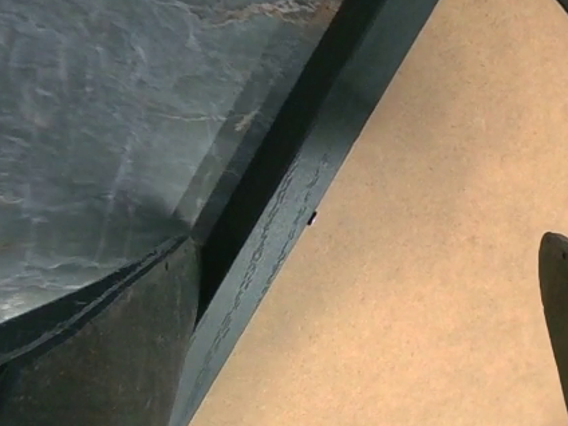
Kindly provide the distance between pixel 66,47 and pixel 292,240. Measure in metres. 0.079 meters
Depth estimate for pixel 327,324, please. Measure in metres. 0.197 meters
For this image, determine the depth of pixel 501,15. Measure in metres. 0.169 meters
Depth reading at pixel 198,176? Measure in metres. 0.150 meters
How much distance separates the camera from pixel 292,240? Measure in metres. 0.171 meters
What's the z-distance of pixel 448,381 from the camera? Measure in metres. 0.253 meters
Depth estimate for pixel 117,323, please. Measure in metres. 0.107 meters
